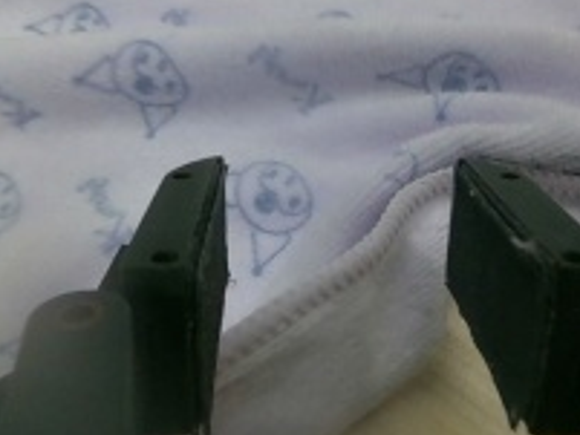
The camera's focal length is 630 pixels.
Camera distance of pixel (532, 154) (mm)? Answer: 152mm
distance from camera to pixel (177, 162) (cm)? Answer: 17.8cm
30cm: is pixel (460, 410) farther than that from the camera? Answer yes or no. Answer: no
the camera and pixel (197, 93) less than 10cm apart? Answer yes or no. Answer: no
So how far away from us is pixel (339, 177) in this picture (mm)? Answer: 167mm
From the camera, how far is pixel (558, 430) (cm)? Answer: 7.5cm
